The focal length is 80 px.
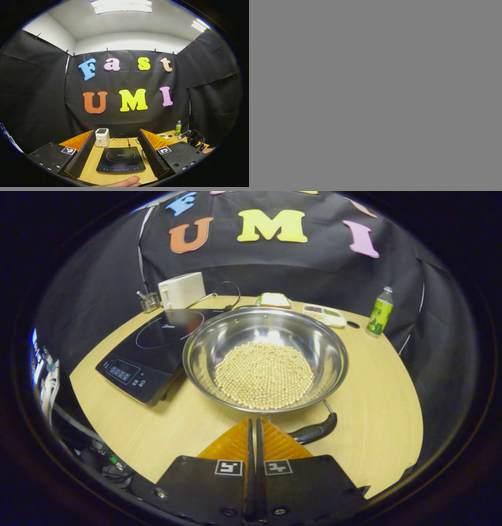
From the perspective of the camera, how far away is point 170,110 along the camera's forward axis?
3.230ft

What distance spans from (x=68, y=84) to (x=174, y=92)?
151.2 centimetres

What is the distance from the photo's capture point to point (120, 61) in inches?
45.05

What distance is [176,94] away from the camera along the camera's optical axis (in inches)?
41.47

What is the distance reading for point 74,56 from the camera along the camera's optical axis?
1.070 metres

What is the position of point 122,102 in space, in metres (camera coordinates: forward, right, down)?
(1.005, -0.017, 0.117)

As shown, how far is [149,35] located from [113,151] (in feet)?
9.162

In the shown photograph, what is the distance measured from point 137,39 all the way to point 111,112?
6.499 ft

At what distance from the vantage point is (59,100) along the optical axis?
77.9cm

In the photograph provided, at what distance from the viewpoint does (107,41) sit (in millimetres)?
1690

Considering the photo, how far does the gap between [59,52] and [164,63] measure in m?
1.686

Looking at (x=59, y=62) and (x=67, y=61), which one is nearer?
(x=59, y=62)

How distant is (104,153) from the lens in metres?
0.442

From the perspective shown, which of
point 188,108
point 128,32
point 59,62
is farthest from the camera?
point 128,32

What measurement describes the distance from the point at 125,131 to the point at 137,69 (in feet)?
3.161

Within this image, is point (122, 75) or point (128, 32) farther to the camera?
point (128, 32)

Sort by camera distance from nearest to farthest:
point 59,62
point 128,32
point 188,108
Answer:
point 59,62 → point 188,108 → point 128,32

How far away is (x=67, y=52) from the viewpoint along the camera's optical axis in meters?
0.981

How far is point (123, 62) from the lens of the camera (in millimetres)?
1147

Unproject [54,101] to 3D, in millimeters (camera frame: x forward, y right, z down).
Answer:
(704, -811, 105)

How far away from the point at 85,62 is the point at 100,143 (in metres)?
1.190

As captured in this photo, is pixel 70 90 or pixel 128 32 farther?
pixel 128 32

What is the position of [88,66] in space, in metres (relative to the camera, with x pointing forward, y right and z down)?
(1.070, -0.522, -0.454)
